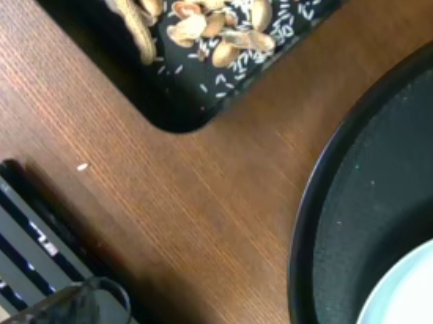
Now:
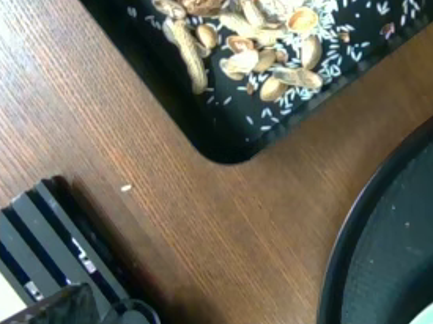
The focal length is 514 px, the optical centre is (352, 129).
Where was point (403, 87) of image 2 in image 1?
[359, 43]
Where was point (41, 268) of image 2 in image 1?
[0, 254]
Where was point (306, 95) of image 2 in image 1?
[259, 58]
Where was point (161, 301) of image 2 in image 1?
[128, 277]
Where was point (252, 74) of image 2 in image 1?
[202, 40]
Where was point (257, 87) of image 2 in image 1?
[208, 53]
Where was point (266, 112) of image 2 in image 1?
[220, 78]
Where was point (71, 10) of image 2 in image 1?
out of view
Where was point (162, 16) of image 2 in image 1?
out of view
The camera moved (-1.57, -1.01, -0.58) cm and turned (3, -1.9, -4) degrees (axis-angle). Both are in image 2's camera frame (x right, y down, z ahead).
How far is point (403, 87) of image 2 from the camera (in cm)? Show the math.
Same point in image 1: (359, 43)
Lens distortion: small
Corrected for the turn = (359, 43) rotated by (-3, 1.9, 4) degrees = (381, 72)
Parallax in x = 381 - 403 = -22 px
Pixels from centre = 381 - 352 = 29 px
Depth = (focal length · move right - pixels from centre · move ahead) / parallax = (514 · (-1.57) - 29 · (-0.58)) / (-22) = (-806.98 - (-16.82)) / (-22) = -790.16 / (-22) = 35.9 cm
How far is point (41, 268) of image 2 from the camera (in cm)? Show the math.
Same point in image 1: (0, 254)
Lens distortion: too large to triangulate
Depth by eye ≈ 33.8 cm
